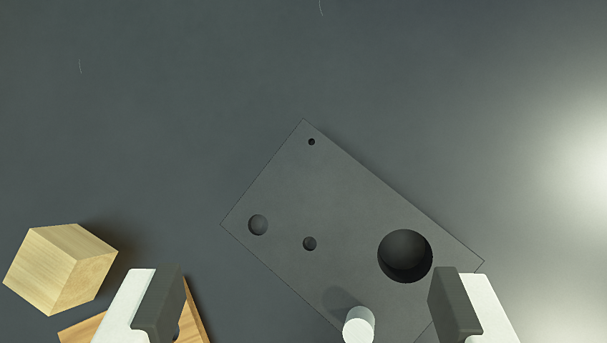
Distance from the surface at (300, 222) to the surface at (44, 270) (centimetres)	17.9
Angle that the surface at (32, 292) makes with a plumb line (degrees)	90
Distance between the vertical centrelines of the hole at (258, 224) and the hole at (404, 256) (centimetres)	8.8
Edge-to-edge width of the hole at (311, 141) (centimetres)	0.4
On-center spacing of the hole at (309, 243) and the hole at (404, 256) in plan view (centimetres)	5.5
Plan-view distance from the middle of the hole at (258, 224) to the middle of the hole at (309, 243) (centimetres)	3.4
